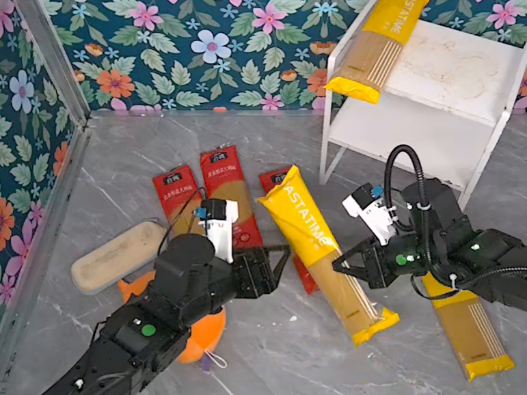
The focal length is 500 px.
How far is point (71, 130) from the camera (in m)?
1.254
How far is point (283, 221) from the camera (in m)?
0.834
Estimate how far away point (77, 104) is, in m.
1.226
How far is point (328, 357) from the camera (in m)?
0.869
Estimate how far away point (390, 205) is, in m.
0.744
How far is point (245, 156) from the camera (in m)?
1.151
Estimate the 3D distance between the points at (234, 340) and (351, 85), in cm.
48.9
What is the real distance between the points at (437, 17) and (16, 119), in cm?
90.3
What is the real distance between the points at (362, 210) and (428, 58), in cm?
29.7
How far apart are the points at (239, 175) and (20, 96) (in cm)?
48.0
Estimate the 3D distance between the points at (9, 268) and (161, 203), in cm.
31.7
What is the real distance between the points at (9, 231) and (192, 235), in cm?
57.5
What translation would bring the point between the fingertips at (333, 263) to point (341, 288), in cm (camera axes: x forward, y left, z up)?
-0.7, -1.1, -3.8
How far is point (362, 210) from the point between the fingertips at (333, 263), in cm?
11.3
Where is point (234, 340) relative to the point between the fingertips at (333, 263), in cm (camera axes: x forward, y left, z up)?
8.2, 17.0, -15.4
